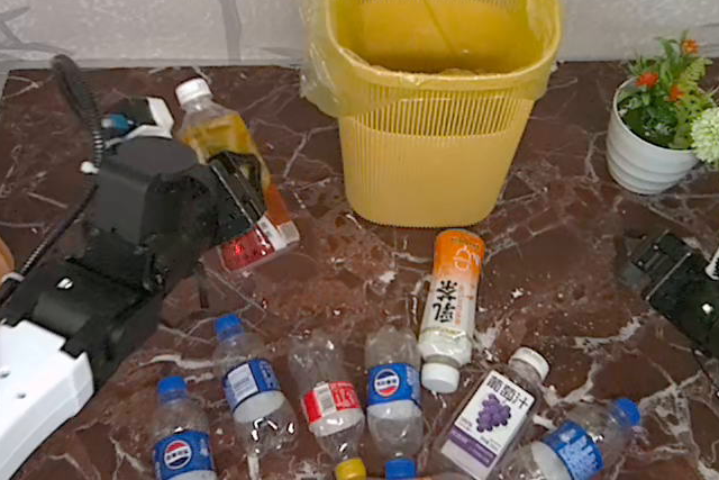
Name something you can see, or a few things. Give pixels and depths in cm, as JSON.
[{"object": "white pot with flowers", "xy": [664, 123], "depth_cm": 105.2}]
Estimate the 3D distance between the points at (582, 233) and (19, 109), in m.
0.797
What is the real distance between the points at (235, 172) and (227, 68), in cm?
56.4
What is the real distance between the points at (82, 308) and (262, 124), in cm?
63.9
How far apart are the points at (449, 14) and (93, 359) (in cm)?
66.5
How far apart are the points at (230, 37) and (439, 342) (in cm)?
57.2
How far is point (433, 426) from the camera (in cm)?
89.0
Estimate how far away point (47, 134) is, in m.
1.158
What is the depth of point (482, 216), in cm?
106.0
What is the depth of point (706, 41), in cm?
125.3
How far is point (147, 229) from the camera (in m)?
0.579
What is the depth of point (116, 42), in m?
1.239
